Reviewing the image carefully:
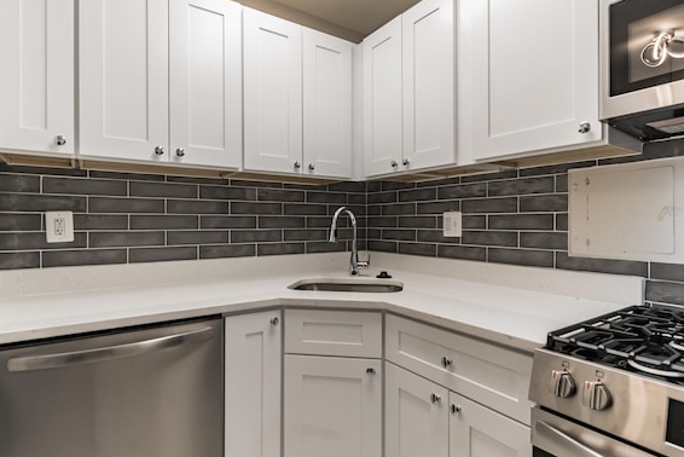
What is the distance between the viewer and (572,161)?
1.48m

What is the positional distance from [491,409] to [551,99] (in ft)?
3.26

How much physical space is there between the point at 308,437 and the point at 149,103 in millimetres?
1474

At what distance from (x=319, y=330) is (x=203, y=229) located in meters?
0.86

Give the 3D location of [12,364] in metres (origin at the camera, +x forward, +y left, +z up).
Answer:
(1.06, 0.91, -0.38)

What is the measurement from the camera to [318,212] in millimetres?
2342

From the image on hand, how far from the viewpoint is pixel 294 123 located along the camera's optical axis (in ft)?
6.25

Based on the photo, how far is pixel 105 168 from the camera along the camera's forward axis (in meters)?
1.66

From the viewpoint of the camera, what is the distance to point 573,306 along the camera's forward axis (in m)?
1.36

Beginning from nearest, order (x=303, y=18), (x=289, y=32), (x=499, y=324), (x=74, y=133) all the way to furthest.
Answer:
1. (x=499, y=324)
2. (x=74, y=133)
3. (x=289, y=32)
4. (x=303, y=18)

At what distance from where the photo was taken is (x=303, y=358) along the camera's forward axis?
5.01 ft

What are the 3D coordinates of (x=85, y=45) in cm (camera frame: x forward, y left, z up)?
(140, 94, 67)

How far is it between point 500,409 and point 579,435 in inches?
9.5

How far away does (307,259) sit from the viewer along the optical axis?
7.48 feet

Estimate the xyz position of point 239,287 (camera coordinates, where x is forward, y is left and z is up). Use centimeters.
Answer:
(175, 46, -27)

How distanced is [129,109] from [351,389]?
1.39 metres

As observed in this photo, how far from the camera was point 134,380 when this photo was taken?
1239mm

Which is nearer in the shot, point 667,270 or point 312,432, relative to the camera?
point 667,270

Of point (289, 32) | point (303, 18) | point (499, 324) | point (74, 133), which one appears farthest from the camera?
point (303, 18)

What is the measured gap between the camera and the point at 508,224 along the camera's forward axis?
5.69ft

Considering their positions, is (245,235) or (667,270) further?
(245,235)

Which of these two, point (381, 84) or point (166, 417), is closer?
point (166, 417)

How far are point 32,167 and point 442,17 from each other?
1.81 meters
